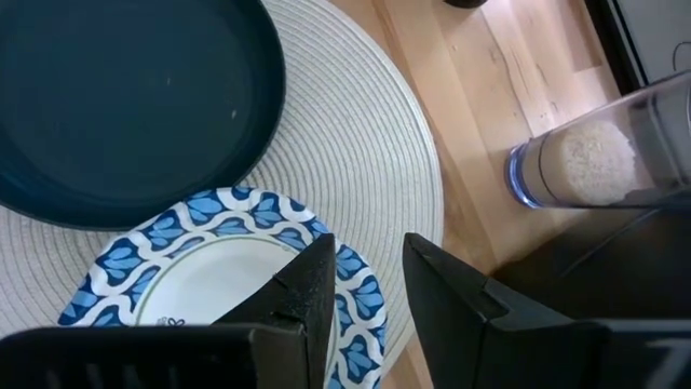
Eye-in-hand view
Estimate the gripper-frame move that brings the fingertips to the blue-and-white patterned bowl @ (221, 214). 8.5 centimetres left / 2.8 centimetres down / 9.4 centimetres forward
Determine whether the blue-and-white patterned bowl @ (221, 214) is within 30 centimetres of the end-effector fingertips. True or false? True
